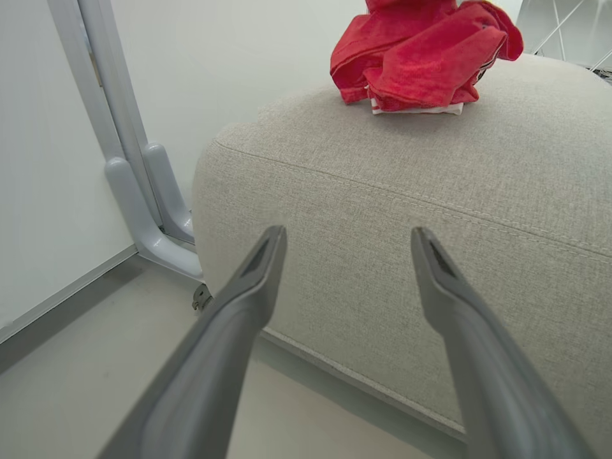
What's the depth of the surface at 125,66 in this frame (centimetres)? Just the number.
48.3
Give me the depth of the surface at 572,229. In centimetres, please. Just the number.
19.4
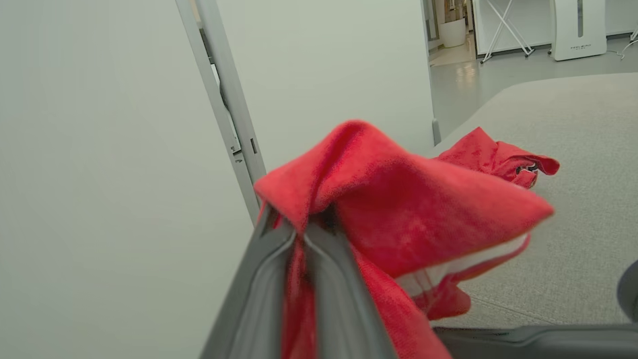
What's the depth of the surface at 455,28 in this frame (centimetres)? Just the number.
463.3
Give me the depth of the surface at 596,174. In centimetres, please. Just the number.
52.2
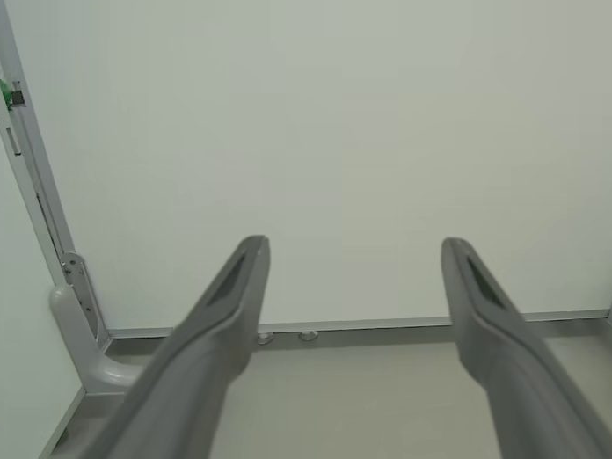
What's the depth of the surface at 57,362 in this frame (centimetres)? Just the number.
60.6
Give me the depth of the surface at 558,124. In centimetres, please. Just the number.
61.2
